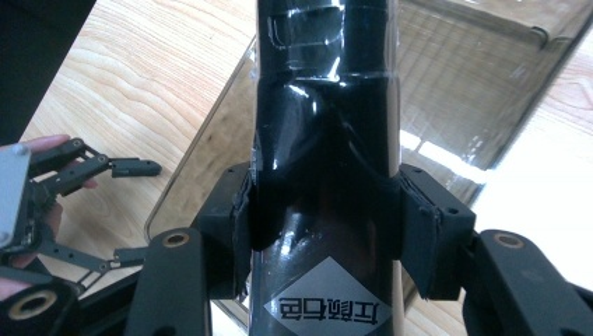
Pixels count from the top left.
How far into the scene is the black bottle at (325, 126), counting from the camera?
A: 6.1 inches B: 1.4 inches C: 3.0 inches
C
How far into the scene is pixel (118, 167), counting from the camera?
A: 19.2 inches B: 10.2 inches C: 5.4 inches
B
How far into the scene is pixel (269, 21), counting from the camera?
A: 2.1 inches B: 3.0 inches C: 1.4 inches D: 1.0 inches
B
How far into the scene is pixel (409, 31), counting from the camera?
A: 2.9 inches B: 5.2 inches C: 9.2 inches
C
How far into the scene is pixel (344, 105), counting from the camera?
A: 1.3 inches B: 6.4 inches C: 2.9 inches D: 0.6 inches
C
